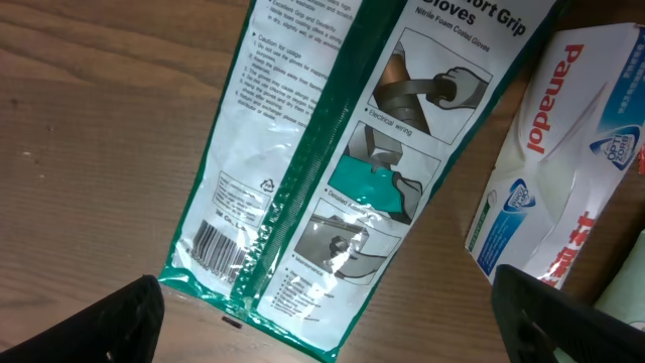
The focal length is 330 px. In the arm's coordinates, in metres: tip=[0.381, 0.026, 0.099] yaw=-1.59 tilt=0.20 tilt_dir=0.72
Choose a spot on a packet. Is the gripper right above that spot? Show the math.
Packet: pixel (328, 160)
Spot straight below the gripper: (342, 199)
Gap right in the image: about -0.008 m
Gap up in the image: about 0.021 m
Image right, in the arm's axes = (cos(yaw), sin(yaw)) = (cos(-1.59), sin(-1.59)) = (-0.019, -1.000)
Image up, in the arm's axes = (-sin(yaw), cos(yaw)) = (1.000, -0.019)
Move = gap right * image right + gap up * image up = -0.008 * (-0.019, -1.000) + 0.021 * (1.000, -0.019) = (0.021, 0.008) m
Goal = tip + move = (0.381, 0.026) + (0.021, 0.008) = (0.402, 0.034) m
Distance to move = sqrt(0.021^2 + 0.008^2) = 0.022 m
Lined up (within 0.02 m)? 0.022 >= 0.02, so no
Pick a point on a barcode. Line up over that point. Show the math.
Barcode: pixel (218, 253)
Spot straight below the gripper: (342, 199)
Gap right in the image: about -0.079 m
Gap up in the image: about -0.044 m
Image right, in the arm's axes = (cos(yaw), sin(yaw)) = (cos(-1.59), sin(-1.59)) = (-0.019, -1.000)
Image up, in the arm's axes = (-sin(yaw), cos(yaw)) = (1.000, -0.019)
Move = gap right * image right + gap up * image up = -0.079 * (-0.019, -1.000) + (-0.044) * (1.000, -0.019) = (-0.042, 0.080) m
Goal = tip + move = (0.381, 0.026) + (-0.042, 0.080) = (0.339, 0.106) m
Distance to move = sqrt((-0.042)^2 + 0.080^2) = 0.090 m
Lined up to begin with (within 0.02 m)? 0.090 >= 0.02, so no
